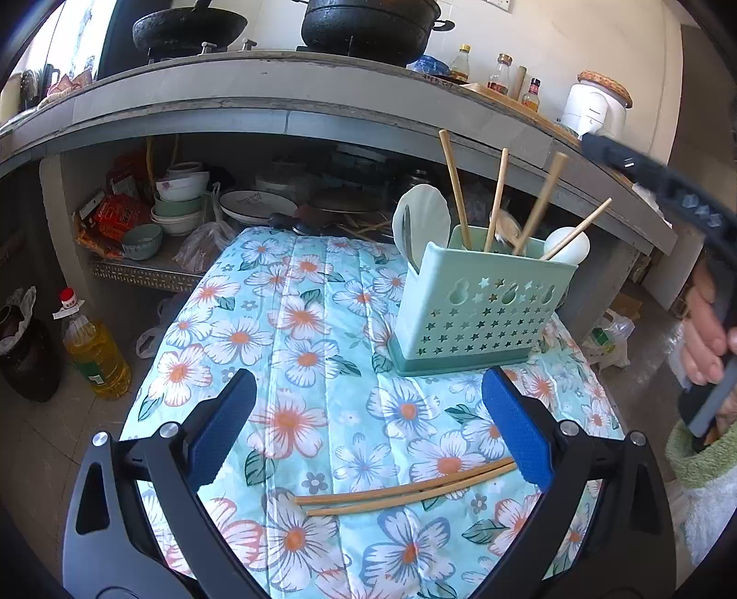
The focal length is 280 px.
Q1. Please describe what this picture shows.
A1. The picture shows a kitchen in which a pale green utensil holder and a pair of chopsticks rest on a surface covered with a light blue floral cloth, in front of a curved counter with cookware on top and dishes beneath it, with dark gripper jaws in the foreground.

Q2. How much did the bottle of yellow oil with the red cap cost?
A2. The price of the bottle cannot be determined from the photo.

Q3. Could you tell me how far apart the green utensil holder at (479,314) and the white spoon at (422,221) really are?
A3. I'd say 104 millimetres.

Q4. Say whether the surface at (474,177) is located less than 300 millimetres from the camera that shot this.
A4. No

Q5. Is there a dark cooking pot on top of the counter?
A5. Yes, a dark cooking pot is on top of the counter.

